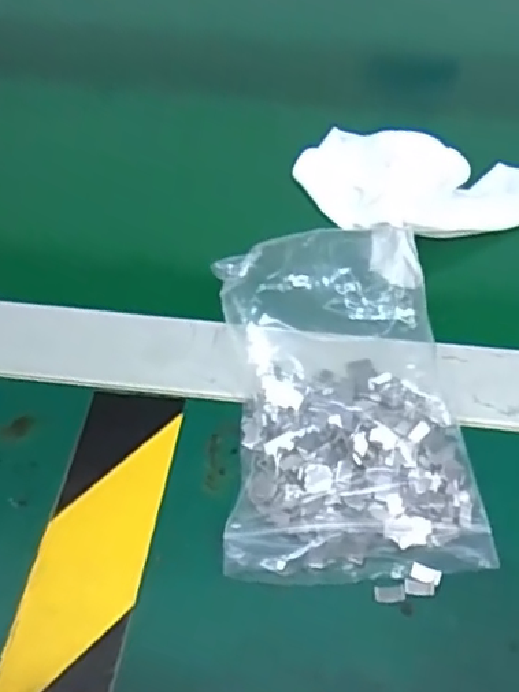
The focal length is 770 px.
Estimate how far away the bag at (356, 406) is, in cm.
30.1
